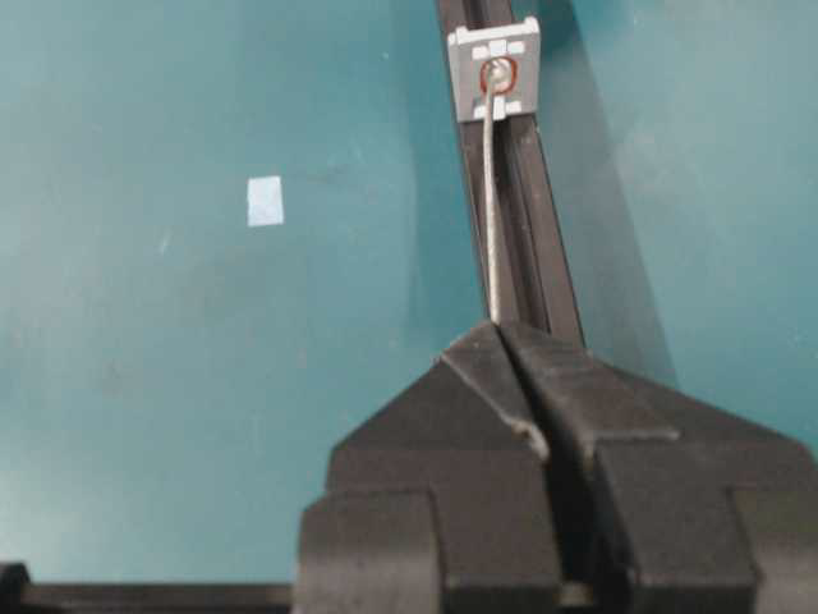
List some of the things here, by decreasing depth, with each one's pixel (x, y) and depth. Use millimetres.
1. white square sticker: [265, 195]; 254 mm
2. silver metal bracket: [470, 51]; 192 mm

